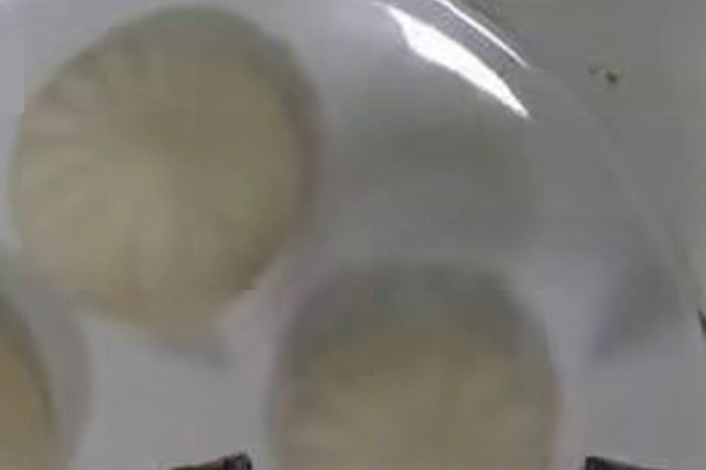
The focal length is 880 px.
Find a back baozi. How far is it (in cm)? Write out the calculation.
Position in the image: (412, 401)
Edge pixels: (275, 410), (559, 410)
Span in the image = 559 - 275 = 284 px
True span ≈ 8.7 cm
Distance from the camera = focal length × true span / span in the image = 880 × 8.7 / 284 = 27.0 cm
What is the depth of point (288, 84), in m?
0.255
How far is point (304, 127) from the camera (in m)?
0.258
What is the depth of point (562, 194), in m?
0.268
